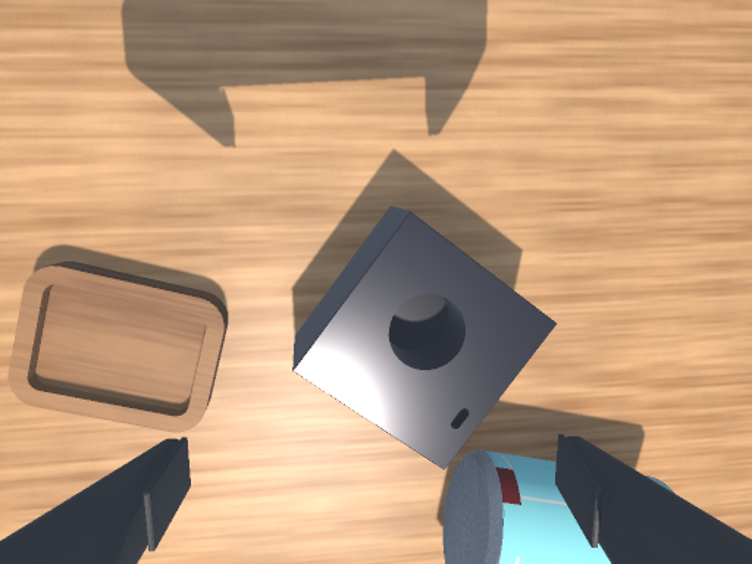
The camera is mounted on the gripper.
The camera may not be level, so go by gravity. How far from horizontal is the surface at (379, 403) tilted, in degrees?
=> 0
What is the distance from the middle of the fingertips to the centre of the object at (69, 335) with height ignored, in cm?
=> 10.8
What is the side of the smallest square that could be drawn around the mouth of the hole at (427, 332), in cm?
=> 3.5
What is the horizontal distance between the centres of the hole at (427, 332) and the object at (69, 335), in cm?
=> 14.5
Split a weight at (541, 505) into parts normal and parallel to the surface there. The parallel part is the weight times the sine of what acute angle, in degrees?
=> 49
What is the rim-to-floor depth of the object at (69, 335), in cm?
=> 0.9
